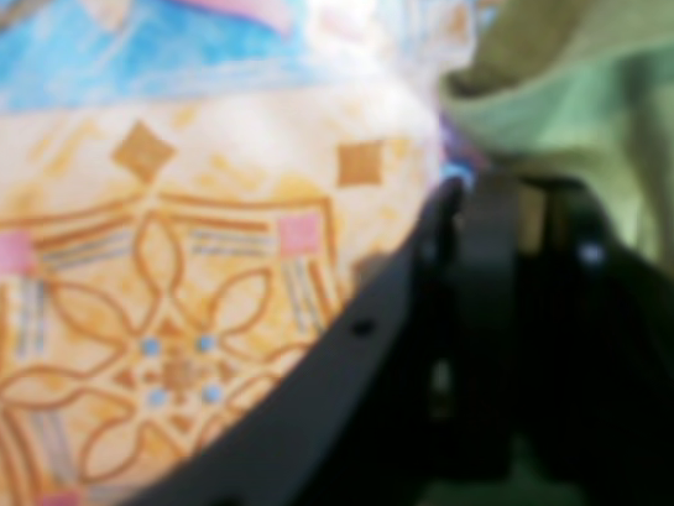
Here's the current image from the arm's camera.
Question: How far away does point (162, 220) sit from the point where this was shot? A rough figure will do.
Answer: 5 inches

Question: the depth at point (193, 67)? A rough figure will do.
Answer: 5 inches

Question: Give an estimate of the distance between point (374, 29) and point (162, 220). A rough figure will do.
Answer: 2 inches

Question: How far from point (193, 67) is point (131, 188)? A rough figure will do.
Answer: 1 inch

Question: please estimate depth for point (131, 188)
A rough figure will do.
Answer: 5 inches

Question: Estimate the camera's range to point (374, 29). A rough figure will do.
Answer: 5 inches

